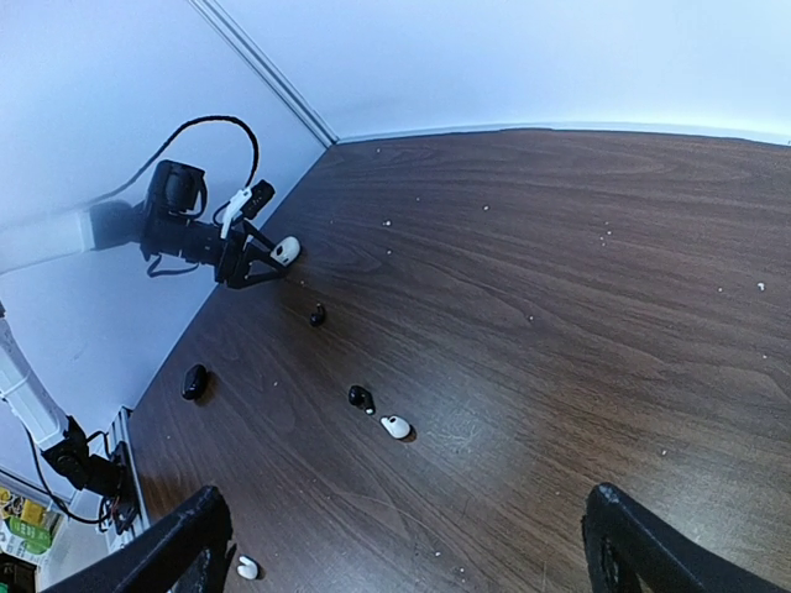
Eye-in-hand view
To line up with the black earbud at (361,398), should the gripper slide right or left?
left
Please determine whether the white earbud at (399,429) exceeds 0.55 m in straight-line distance from the gripper's fingertips.
no
